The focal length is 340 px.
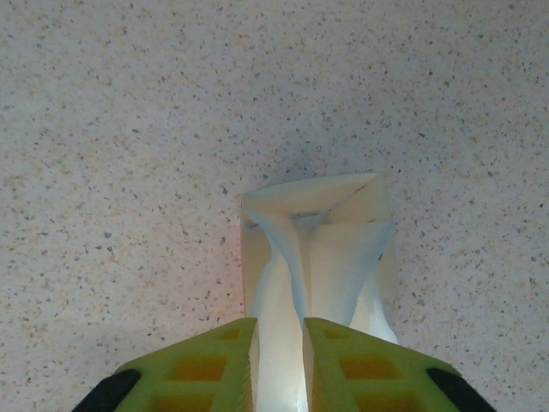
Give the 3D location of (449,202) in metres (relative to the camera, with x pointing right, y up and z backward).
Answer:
(0.123, 0.005, -0.236)

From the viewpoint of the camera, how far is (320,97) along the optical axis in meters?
0.237

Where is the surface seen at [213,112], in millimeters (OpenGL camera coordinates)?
(-42, 65, -227)

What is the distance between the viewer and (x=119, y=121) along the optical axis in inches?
8.66

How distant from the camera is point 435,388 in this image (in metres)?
0.057

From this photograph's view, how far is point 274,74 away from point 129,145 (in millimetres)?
110

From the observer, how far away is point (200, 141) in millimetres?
224

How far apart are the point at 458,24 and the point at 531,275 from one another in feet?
0.641

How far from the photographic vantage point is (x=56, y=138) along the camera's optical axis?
21.4 cm

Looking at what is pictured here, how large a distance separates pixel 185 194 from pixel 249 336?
0.507 ft

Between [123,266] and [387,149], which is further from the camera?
[387,149]

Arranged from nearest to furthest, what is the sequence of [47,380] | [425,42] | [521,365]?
[47,380] < [521,365] < [425,42]

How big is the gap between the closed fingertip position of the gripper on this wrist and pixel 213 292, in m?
0.126

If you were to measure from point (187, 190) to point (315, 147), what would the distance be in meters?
0.091

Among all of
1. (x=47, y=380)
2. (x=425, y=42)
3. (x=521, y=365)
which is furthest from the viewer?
(x=425, y=42)

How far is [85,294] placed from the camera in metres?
0.203

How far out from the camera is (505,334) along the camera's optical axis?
0.226m

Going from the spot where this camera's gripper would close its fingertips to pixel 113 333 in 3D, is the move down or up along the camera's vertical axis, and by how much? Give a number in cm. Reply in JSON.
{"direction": "down", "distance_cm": 4.0}

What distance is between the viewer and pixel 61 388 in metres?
0.194

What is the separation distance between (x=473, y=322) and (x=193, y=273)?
0.620 ft

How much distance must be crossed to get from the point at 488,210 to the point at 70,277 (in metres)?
0.282

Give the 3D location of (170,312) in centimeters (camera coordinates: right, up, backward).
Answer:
(-6.5, -6.4, -20.6)

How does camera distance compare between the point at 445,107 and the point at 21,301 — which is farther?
the point at 445,107

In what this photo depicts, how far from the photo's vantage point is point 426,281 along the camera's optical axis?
226mm

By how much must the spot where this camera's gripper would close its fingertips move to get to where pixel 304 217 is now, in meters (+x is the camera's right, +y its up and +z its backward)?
(0.018, 0.029, -0.130)

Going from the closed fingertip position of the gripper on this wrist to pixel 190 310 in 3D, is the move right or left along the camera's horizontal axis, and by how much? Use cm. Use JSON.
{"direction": "left", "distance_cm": 5.5}

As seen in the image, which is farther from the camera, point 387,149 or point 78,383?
point 387,149
